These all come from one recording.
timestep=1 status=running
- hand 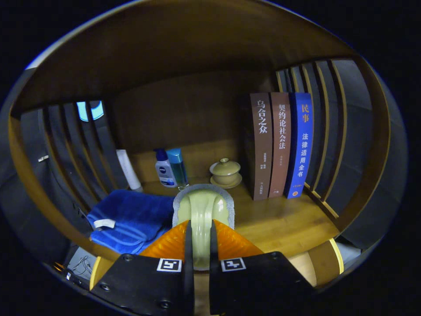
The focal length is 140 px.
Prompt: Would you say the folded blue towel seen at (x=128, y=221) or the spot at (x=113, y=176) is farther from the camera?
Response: The spot at (x=113, y=176)

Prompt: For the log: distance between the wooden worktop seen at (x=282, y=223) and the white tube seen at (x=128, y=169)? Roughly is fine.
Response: 420 mm

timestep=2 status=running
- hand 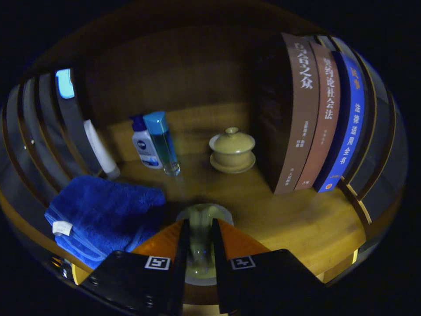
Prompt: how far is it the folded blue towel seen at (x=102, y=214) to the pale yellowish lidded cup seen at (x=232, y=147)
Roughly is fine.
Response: 221 mm

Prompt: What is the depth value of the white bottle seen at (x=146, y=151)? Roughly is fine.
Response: 268 mm

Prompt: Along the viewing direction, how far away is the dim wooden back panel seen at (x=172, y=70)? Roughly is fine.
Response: 220 mm

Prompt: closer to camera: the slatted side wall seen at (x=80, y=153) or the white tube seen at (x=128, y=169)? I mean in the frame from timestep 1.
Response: The slatted side wall

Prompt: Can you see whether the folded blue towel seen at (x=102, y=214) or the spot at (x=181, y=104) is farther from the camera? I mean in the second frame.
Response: The spot at (x=181, y=104)

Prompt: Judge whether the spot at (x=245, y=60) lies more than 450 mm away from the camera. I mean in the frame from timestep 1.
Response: No

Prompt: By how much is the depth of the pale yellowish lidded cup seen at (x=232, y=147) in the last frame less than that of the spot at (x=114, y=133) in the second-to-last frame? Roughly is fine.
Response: 146 mm

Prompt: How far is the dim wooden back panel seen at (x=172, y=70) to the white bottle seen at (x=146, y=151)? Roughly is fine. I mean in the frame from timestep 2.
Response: 194 mm

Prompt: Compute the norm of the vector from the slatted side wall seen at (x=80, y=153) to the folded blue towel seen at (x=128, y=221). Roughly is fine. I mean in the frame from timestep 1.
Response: 213 mm

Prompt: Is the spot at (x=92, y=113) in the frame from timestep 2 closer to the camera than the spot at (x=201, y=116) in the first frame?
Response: Yes

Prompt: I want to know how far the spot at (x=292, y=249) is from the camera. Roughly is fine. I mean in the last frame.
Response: 119 mm

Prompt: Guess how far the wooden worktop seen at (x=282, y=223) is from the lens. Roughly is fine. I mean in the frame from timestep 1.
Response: 232 mm

